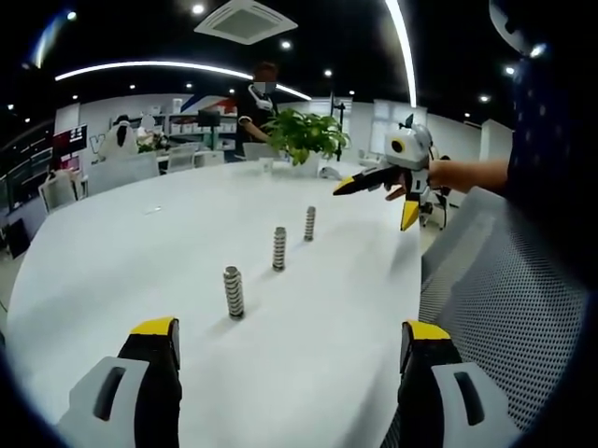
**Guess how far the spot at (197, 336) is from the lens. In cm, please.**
~15.1 centimeters.

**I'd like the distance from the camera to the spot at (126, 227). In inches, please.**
~12.8 inches.

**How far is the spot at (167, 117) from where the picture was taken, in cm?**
~317.1 centimeters.

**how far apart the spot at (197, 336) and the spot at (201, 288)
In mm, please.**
~69 millimeters.

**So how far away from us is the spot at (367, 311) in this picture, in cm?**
~20.0 centimeters.

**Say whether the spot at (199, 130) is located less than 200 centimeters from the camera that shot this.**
No.

